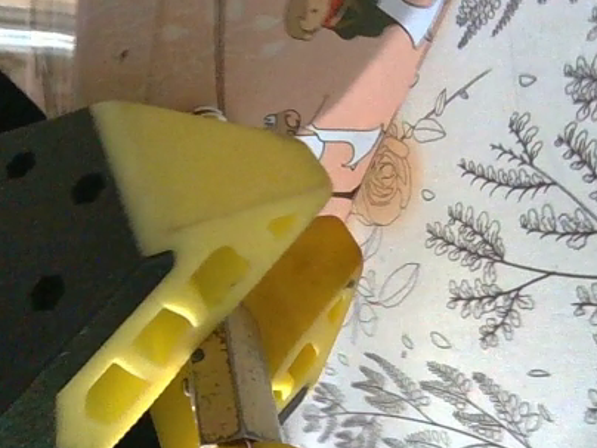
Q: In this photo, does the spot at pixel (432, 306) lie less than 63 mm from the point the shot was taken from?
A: No.
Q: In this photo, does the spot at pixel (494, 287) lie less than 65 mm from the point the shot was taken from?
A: No.
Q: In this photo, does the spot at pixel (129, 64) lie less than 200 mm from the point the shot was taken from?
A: Yes.
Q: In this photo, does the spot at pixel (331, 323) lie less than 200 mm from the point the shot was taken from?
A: Yes.
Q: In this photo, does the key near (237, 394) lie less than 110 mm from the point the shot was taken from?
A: Yes.
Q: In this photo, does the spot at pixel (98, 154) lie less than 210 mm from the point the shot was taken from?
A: Yes.
